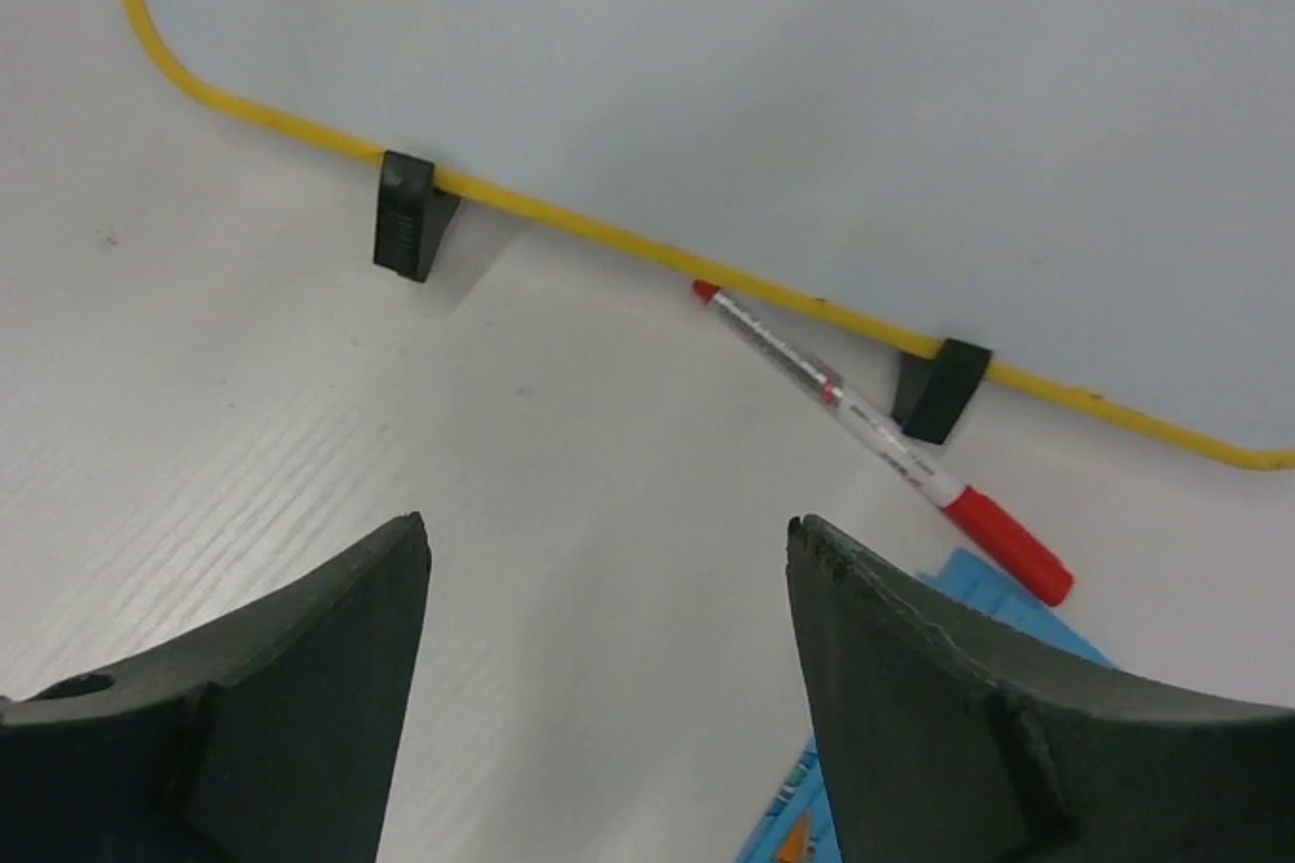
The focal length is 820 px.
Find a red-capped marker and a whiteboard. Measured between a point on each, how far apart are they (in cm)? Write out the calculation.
Red-capped marker: pixel (995, 531), depth: about 23.6 cm
Whiteboard: pixel (1073, 170), depth: about 18.8 cm
Gap in the image plane: about 8.9 cm
Depth gap = 23.6 - 18.8 = 4.8 cm
Straight-line distance = sqrt(gap in the image plane^2 + depth gap^2) = sqrt(8.9^2 + 4.8^2) = 10.1 cm
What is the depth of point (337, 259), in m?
0.24
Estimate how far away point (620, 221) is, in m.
0.23
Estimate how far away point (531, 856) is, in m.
0.21
